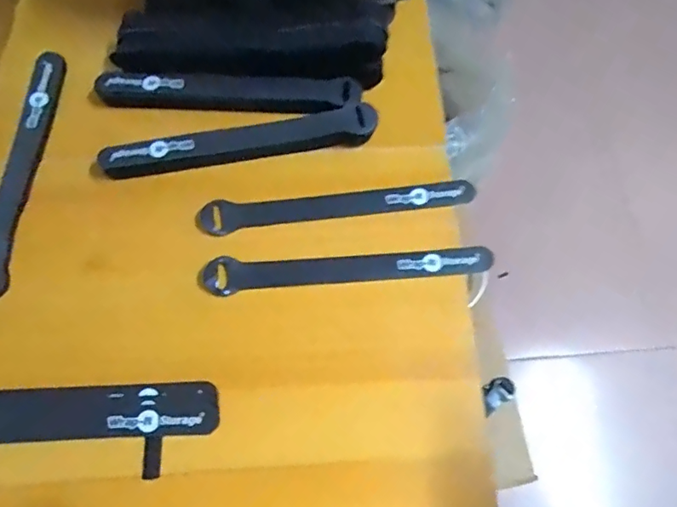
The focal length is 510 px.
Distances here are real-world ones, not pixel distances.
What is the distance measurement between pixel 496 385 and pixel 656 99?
95.0 cm

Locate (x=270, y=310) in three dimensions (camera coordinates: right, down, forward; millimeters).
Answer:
(-47, 40, 358)

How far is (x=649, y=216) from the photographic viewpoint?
118.3 cm

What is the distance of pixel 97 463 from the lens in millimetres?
320

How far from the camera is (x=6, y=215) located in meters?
0.383

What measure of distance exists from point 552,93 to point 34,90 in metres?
1.135

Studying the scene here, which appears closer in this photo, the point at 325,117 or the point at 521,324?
the point at 325,117

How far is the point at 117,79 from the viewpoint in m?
0.412

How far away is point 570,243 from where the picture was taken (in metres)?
1.222

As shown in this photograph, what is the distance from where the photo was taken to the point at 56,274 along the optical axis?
14.66 inches

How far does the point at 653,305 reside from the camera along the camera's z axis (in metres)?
1.155

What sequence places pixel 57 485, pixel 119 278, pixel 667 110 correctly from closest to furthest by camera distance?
pixel 57 485
pixel 119 278
pixel 667 110

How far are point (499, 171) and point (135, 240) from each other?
40.25 inches

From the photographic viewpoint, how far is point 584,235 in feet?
3.992

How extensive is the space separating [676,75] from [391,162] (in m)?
1.197

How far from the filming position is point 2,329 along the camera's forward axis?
356 mm

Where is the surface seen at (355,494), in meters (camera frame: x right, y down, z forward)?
(0.010, 0.146, 0.309)

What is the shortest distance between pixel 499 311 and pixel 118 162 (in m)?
1.068

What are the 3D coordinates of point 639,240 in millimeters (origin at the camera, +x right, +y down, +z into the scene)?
(709, -31, 1184)

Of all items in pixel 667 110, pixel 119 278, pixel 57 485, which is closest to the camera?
pixel 57 485

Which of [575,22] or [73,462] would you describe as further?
[575,22]

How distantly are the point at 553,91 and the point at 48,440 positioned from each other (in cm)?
124.6

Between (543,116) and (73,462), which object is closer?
(73,462)
